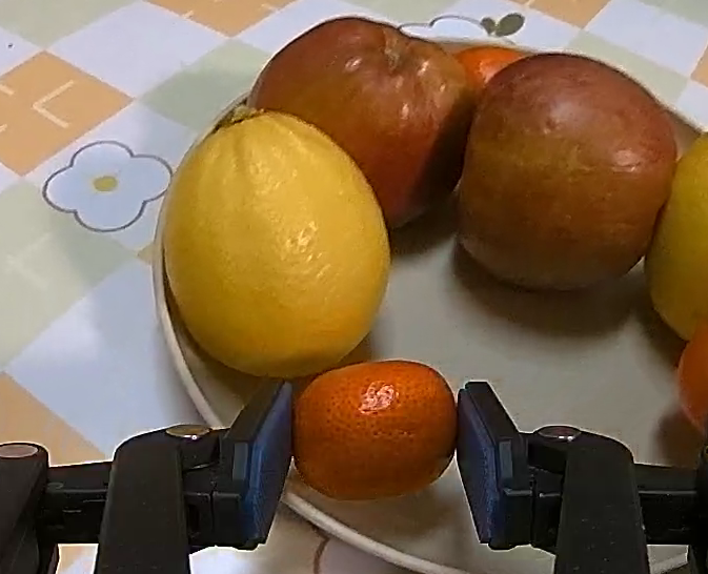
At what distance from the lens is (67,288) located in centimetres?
22.8

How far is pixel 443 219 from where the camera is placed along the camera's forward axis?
251 mm

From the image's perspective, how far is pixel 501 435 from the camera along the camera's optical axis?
123 mm

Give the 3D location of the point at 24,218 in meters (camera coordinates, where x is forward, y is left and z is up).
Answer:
(0.243, 0.109, 0.021)

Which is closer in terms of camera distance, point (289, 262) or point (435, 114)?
point (289, 262)

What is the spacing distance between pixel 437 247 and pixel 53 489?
0.545 feet

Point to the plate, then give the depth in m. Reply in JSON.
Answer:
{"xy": [439, 541], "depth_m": 0.174}

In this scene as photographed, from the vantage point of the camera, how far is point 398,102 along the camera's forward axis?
0.686 ft

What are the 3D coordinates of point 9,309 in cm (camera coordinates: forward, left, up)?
(22.2, 10.3, -0.8)

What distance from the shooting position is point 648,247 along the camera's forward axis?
0.214 m

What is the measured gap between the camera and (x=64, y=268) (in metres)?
0.233

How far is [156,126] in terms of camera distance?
27.6cm

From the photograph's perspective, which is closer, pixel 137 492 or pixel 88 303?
pixel 137 492

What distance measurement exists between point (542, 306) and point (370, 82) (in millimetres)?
85

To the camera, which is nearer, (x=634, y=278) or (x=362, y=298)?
(x=362, y=298)

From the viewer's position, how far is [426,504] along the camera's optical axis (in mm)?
181

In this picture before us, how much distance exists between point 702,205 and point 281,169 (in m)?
0.114

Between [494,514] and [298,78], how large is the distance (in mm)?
142
